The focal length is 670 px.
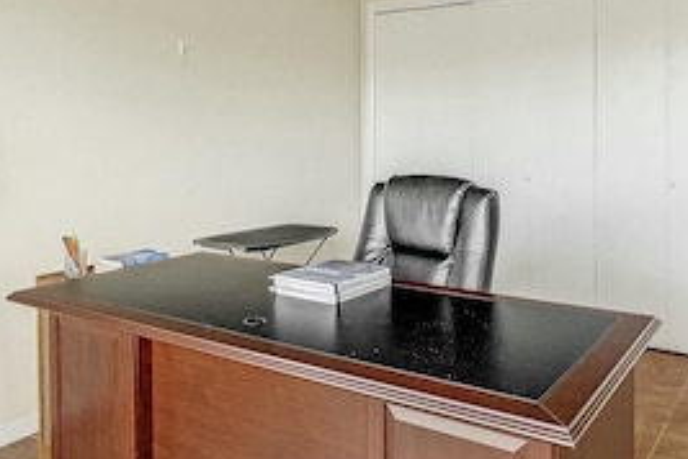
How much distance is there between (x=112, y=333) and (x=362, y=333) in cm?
71

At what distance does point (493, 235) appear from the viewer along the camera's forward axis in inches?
94.9

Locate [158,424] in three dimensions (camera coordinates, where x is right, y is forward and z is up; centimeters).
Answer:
(-49, 186, -50)

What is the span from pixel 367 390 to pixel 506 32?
322cm

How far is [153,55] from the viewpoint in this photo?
3.14 meters

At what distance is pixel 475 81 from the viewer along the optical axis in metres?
4.13

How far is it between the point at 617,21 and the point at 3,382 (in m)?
3.44

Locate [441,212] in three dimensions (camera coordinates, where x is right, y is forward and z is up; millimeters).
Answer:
(365, 2459, 76)

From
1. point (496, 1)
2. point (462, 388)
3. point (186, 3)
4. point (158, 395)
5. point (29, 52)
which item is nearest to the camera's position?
point (462, 388)

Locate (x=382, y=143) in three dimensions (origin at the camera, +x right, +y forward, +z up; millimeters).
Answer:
(275, 4581, 621)

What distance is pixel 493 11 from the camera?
157 inches

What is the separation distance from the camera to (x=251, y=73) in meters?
3.71

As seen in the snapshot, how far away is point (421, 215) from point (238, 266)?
2.34 ft

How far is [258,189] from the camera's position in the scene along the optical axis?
3859mm

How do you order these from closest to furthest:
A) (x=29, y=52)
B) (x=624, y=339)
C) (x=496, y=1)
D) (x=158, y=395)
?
(x=624, y=339)
(x=158, y=395)
(x=29, y=52)
(x=496, y=1)

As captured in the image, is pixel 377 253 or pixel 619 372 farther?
pixel 377 253

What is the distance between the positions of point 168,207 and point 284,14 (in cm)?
141

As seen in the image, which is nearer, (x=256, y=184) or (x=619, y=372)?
(x=619, y=372)

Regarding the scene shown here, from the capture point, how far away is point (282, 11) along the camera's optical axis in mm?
3880

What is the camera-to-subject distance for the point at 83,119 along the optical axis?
9.49ft

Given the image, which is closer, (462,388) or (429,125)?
(462,388)

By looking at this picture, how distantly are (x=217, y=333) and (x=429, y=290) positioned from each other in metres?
0.65

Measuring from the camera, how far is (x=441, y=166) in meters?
4.34
